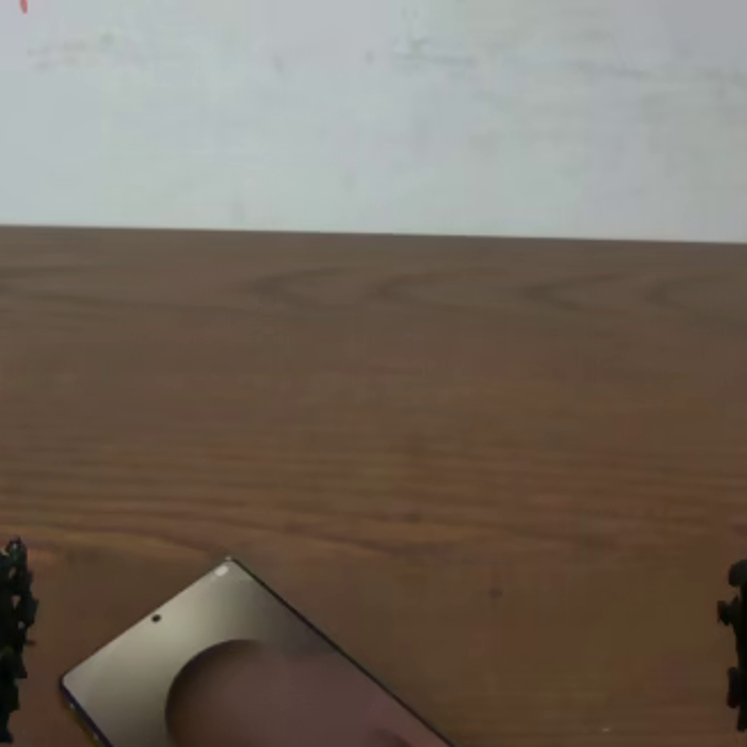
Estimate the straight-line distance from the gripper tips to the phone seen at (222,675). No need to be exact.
About 19 centimeters from the phone seen at (222,675).
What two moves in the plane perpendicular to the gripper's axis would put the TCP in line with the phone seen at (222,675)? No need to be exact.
You'd move 6 centimeters to the left and 14 centimeters down.
